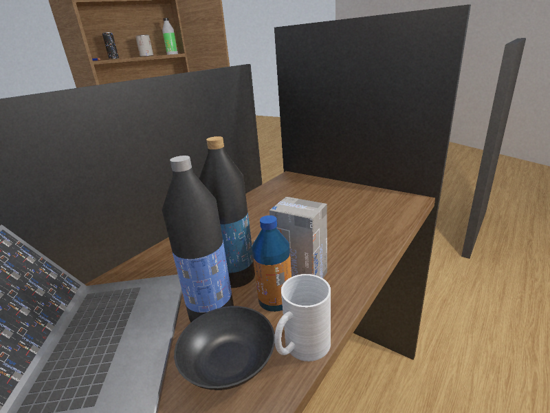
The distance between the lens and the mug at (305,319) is 19.4 inches.
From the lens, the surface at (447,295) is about 64.2 inches away.
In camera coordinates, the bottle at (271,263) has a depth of 23.1 inches.
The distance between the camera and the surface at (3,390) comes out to 19.3 inches.
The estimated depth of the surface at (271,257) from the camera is 22.8 inches.
